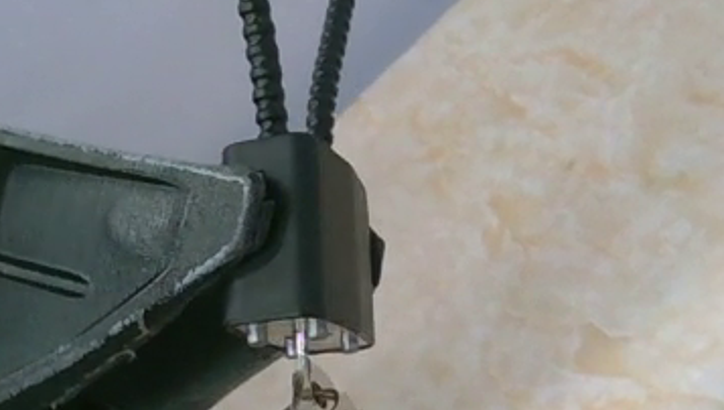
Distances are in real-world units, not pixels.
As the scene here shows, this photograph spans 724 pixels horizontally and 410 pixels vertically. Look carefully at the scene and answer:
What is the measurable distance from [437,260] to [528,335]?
0.093 m

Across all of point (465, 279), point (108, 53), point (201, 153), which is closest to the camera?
point (465, 279)

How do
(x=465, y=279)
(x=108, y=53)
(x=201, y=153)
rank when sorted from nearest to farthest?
(x=465, y=279)
(x=108, y=53)
(x=201, y=153)

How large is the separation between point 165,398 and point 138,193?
0.049m

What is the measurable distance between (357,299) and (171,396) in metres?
0.056

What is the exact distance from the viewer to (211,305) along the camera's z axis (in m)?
0.143

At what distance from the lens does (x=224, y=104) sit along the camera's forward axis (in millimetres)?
716

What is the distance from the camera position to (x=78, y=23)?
2.080 ft

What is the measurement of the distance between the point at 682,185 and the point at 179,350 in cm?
39.9

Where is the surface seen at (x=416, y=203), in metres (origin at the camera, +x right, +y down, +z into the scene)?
(0.037, 0.001, 0.607)

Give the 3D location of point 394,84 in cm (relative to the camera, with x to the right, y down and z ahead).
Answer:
(2.4, -9.1, 69.9)

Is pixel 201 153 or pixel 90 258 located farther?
pixel 201 153

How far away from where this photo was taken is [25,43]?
623mm

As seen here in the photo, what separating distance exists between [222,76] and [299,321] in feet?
1.944

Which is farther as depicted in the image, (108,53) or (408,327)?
(108,53)

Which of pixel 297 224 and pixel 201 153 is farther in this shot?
pixel 201 153

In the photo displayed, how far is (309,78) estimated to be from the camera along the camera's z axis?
2.422 ft

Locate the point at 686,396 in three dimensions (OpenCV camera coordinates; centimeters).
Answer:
(15.8, 9.4, 42.5)

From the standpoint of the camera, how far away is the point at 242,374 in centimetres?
17.1

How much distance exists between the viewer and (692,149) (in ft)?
1.679

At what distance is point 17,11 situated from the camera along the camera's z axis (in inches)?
24.05

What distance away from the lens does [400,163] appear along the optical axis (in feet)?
2.100

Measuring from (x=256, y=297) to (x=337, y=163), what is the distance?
2.8 centimetres
